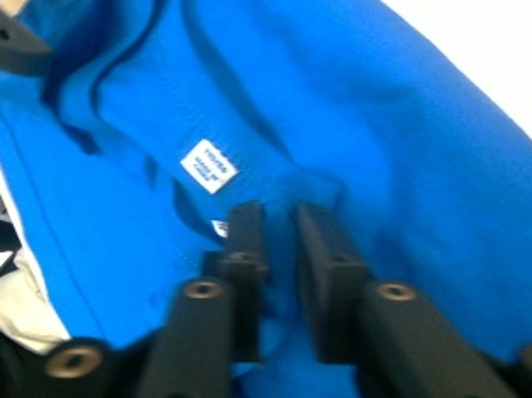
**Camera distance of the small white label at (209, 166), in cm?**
12.8

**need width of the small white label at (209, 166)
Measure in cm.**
1.3

